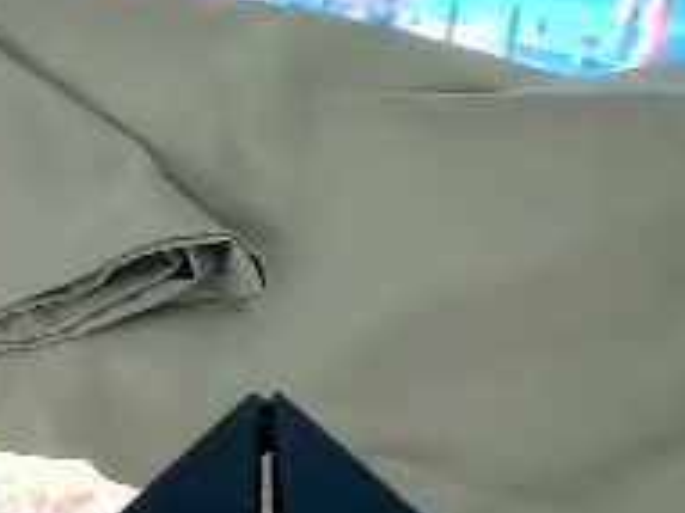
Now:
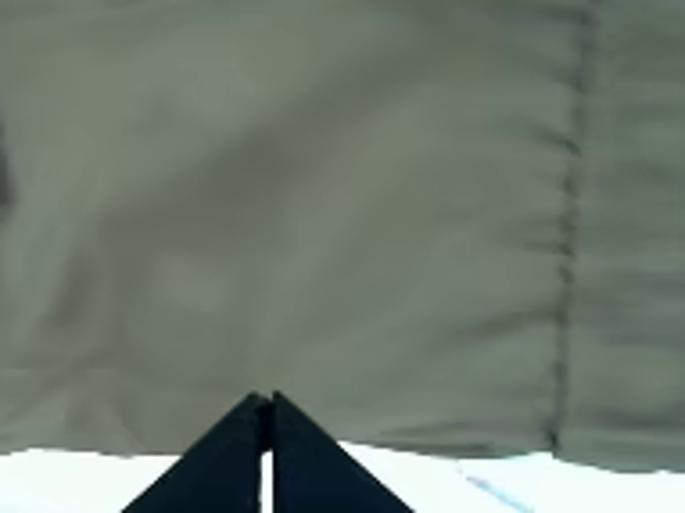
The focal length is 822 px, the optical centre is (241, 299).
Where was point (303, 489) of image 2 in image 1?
on the gripper
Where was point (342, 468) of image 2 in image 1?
on the gripper
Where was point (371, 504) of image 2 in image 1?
on the gripper
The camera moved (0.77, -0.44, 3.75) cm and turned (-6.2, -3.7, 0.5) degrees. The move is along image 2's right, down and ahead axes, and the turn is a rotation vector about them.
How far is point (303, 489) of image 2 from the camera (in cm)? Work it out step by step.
In image 1: it moves with the camera, so can't triangulate
Depth ≈ 12.1 cm
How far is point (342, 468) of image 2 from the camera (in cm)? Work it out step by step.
In image 1: it moves with the camera, so can't triangulate
Depth ≈ 13.0 cm
